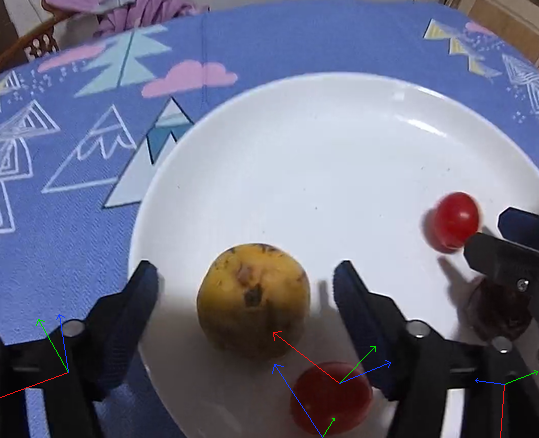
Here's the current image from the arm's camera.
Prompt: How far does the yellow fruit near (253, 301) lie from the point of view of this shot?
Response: 108 mm

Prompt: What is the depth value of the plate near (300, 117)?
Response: 200 mm

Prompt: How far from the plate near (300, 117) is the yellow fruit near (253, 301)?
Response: 136 mm

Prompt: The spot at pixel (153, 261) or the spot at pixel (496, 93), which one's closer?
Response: the spot at pixel (153, 261)

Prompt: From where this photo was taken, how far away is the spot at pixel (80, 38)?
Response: 863 mm

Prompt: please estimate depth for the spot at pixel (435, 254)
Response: 162 mm

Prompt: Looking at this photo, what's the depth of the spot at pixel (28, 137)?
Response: 222 mm

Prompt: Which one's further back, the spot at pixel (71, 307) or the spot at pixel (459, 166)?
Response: the spot at pixel (459, 166)

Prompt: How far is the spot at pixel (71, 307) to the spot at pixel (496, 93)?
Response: 433 mm

